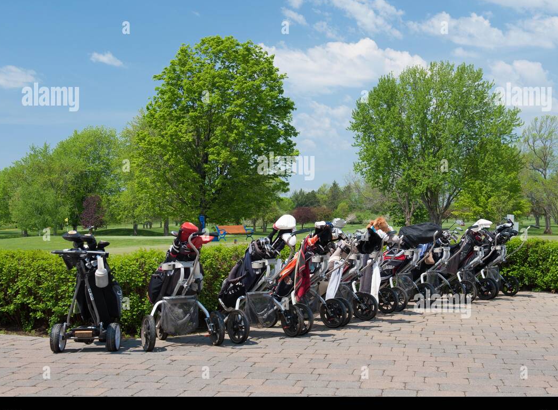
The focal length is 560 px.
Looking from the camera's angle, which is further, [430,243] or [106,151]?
[106,151]

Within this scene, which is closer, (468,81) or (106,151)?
(468,81)

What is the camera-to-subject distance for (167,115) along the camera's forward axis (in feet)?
90.3

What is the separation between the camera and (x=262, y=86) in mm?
28202

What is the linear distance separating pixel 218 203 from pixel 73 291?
20.1 meters

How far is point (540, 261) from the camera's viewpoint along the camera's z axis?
43.1ft

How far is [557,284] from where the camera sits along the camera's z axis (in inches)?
506

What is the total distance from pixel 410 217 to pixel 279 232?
35.4 metres

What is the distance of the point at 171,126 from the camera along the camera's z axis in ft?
88.3

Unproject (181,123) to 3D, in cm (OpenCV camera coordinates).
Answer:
(-476, -395, 2730)

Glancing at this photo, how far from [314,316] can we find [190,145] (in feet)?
64.2

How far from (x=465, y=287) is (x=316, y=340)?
199 inches

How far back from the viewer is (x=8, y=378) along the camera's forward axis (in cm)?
572

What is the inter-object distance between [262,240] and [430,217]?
117 ft

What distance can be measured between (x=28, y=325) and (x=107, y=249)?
29.1 m

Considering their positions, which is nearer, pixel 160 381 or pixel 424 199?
pixel 160 381

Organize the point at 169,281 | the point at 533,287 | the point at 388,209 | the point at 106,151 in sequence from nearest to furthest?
1. the point at 169,281
2. the point at 533,287
3. the point at 388,209
4. the point at 106,151

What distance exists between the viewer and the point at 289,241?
7.89m

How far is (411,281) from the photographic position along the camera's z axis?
1078 cm

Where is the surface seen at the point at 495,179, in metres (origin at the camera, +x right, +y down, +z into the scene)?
(14.72, -1.77, 37.98)

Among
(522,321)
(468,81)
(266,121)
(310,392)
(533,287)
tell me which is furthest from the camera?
(468,81)

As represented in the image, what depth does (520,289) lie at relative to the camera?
44.1 ft

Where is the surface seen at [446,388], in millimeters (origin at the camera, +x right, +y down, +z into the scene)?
(1532, 1679, 5169)
